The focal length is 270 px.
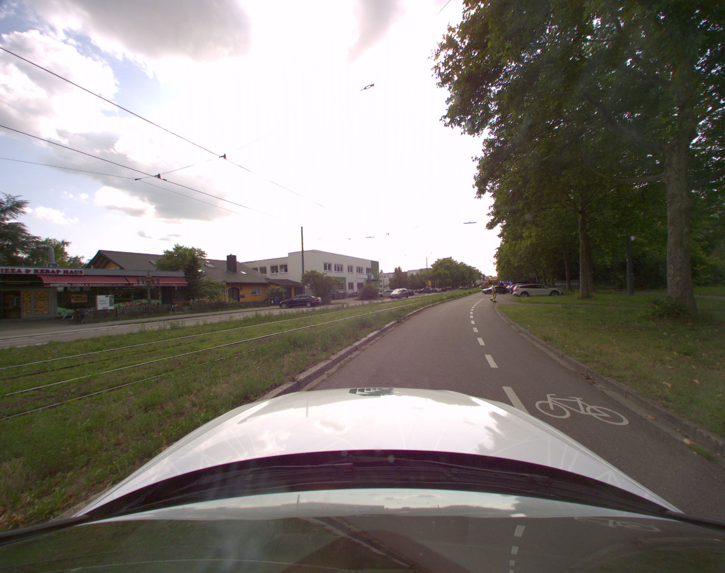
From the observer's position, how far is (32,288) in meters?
21.1

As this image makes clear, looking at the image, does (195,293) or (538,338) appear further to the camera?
(195,293)

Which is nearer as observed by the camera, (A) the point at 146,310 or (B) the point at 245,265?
(A) the point at 146,310

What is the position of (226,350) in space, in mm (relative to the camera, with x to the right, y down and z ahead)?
(-3808, 1743, 7312)

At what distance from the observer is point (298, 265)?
51928mm

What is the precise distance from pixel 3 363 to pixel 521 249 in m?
36.1

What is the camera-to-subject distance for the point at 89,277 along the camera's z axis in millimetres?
22149

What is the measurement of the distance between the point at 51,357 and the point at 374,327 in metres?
8.90

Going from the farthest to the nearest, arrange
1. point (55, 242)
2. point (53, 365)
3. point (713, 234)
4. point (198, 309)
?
1. point (55, 242)
2. point (713, 234)
3. point (198, 309)
4. point (53, 365)

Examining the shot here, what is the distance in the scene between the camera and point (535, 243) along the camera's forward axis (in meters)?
28.1

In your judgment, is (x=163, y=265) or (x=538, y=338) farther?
(x=163, y=265)

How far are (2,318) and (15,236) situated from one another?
24109 mm

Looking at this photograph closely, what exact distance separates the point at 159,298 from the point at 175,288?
5.25 ft

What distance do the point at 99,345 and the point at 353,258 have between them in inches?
2190

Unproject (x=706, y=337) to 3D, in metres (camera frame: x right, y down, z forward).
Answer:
(7.76, 1.20, 6.22)

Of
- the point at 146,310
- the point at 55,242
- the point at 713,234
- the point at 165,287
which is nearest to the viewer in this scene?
the point at 146,310

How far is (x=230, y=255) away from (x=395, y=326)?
38540mm

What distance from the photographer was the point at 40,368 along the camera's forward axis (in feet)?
20.6

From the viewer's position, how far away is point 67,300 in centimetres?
2735

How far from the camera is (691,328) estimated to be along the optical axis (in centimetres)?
714

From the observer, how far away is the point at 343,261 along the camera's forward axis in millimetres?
59422

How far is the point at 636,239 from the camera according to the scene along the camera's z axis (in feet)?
85.9

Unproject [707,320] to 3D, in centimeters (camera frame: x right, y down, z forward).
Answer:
(956, 98, 763)
